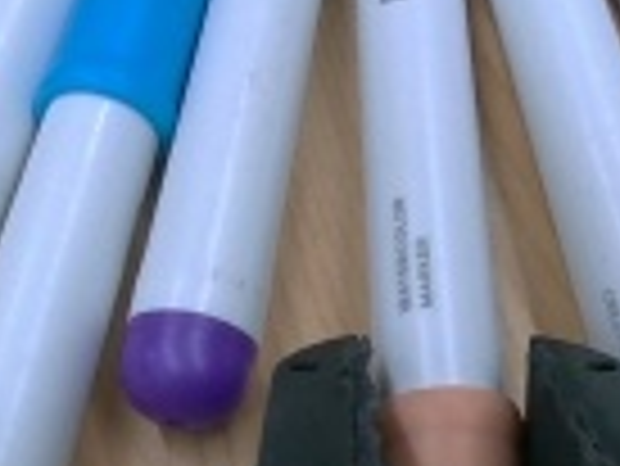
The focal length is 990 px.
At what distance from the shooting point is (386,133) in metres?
0.112

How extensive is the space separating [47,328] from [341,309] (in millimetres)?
36

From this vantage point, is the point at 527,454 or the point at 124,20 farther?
the point at 124,20

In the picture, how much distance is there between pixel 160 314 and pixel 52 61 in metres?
0.043

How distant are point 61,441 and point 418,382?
0.040 metres

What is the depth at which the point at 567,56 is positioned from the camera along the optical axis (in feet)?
0.405

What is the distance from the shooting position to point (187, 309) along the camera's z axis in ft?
0.351

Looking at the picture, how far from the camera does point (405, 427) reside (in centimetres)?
8.9

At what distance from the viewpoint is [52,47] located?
0.132 metres

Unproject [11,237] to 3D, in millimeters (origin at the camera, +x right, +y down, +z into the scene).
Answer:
(-34, 1, 115)

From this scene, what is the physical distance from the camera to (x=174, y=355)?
105 mm

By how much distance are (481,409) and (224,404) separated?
3.1 centimetres

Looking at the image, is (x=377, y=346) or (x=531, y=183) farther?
(x=531, y=183)

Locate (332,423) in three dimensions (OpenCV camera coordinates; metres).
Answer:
(0.002, 0.015, 0.078)

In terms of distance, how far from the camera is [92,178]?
118 millimetres

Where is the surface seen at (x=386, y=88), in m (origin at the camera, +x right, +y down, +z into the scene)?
(0.010, -0.017, 0.124)

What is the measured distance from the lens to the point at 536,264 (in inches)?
4.92

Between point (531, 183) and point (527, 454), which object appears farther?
point (531, 183)

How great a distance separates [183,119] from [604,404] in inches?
2.61

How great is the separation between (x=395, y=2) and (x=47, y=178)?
0.163 ft

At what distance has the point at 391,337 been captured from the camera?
9.6 cm
